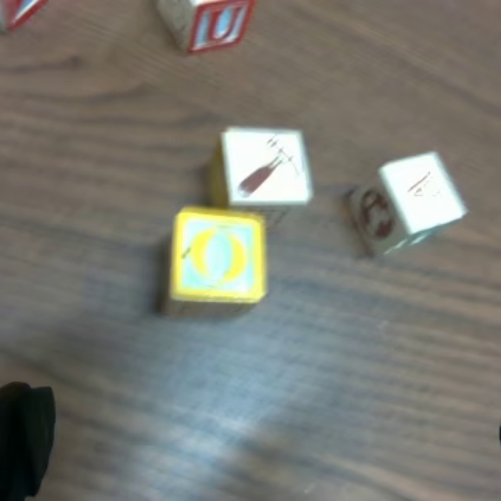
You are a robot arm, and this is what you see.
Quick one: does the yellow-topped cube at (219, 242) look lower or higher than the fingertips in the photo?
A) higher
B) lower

A)

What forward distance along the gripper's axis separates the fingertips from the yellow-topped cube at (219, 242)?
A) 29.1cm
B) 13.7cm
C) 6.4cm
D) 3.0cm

C)

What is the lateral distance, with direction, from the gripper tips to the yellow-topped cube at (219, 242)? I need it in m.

Left: 0.013m

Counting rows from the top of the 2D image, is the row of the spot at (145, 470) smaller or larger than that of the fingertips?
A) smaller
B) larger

B)

